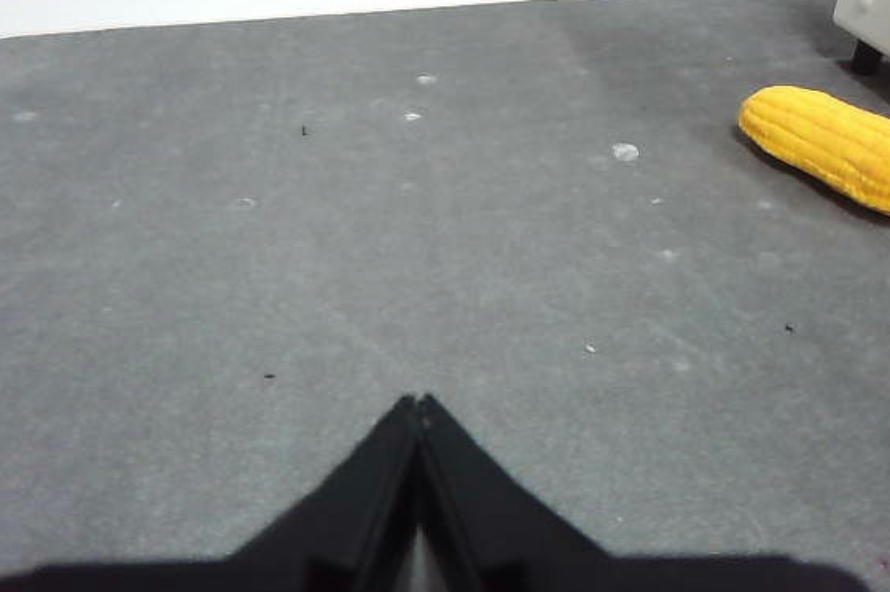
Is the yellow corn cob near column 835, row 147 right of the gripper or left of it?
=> Right, I think.
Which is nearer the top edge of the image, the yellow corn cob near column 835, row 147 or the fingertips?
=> The yellow corn cob near column 835, row 147 is closer to the top edge than the fingertips.
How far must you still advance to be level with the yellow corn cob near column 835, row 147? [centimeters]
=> It's 26.8cm.
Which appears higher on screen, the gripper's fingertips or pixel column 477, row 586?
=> The gripper's fingertips are higher in the shot.
